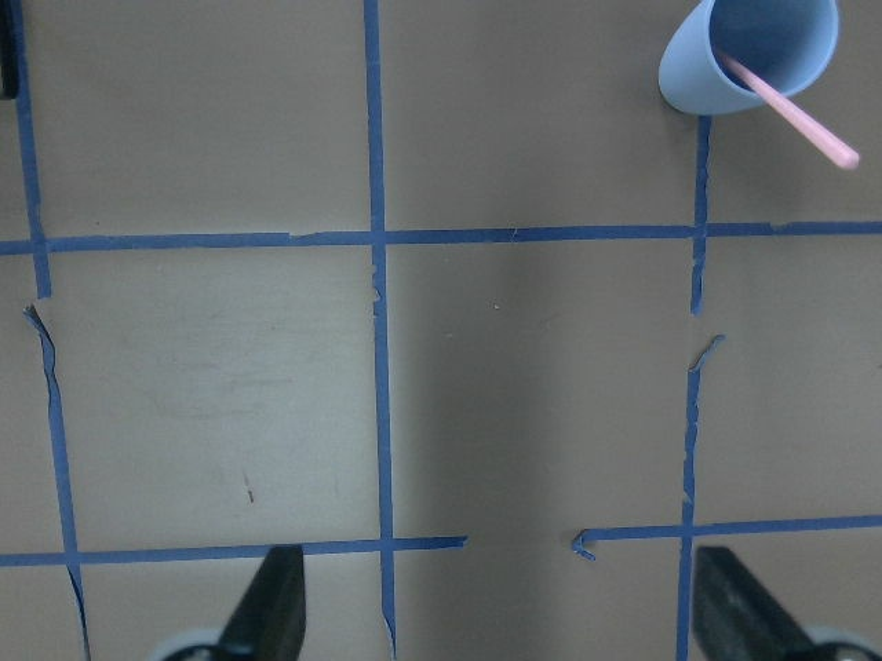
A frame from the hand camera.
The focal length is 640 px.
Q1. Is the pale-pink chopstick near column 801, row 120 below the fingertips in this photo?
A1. No.

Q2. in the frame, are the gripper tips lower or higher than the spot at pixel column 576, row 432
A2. Lower.

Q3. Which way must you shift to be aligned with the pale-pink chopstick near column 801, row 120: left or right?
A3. Right.

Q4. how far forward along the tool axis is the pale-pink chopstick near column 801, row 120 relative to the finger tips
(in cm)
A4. 17.8 centimeters.

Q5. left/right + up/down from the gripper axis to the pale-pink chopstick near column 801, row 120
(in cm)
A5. Right: 16.9 centimeters, up: 14.8 centimeters.

